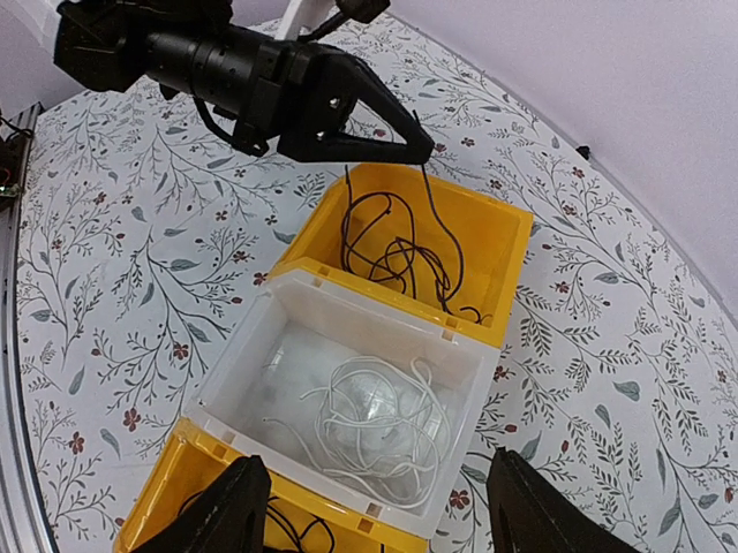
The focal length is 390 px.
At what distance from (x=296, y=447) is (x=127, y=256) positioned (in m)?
0.258

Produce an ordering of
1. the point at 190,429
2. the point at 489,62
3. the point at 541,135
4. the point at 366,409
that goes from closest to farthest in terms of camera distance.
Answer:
the point at 190,429, the point at 366,409, the point at 541,135, the point at 489,62

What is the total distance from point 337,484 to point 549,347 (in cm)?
21.9

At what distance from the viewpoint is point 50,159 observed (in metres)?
0.438

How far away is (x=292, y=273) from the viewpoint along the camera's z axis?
10.26 inches

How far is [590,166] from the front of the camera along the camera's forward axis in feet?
1.459

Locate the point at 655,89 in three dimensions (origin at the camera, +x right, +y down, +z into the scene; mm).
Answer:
(335, -218, 343)

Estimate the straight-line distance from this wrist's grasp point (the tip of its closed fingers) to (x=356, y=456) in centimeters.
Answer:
19.0

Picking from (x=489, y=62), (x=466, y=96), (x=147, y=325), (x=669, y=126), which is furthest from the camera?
(x=489, y=62)

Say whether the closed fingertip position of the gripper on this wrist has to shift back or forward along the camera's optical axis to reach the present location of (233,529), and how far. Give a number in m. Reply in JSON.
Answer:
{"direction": "back", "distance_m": 0.018}

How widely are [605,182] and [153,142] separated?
0.588 m

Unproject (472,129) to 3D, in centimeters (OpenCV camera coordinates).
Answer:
(12.9, -18.3, 46.6)

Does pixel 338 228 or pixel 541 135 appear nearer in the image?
pixel 338 228

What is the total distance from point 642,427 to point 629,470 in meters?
0.042

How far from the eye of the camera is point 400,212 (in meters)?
0.338

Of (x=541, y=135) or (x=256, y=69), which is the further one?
(x=541, y=135)

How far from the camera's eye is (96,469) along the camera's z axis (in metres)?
0.241

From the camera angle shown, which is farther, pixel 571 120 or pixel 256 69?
pixel 571 120

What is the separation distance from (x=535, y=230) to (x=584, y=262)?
0.199 ft

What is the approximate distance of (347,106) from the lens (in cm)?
21.1

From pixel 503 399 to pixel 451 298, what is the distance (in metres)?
0.097

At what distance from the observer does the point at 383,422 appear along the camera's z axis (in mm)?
279

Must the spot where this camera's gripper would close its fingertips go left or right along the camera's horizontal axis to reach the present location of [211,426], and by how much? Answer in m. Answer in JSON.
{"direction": "left", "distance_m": 0.092}

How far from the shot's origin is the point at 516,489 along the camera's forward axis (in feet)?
0.253

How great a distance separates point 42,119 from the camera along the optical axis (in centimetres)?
50.0

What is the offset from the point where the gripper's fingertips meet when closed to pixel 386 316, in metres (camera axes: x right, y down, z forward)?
(0.009, -0.026, 0.151)

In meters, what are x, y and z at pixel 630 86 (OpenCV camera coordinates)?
(0.319, -0.230, 0.372)
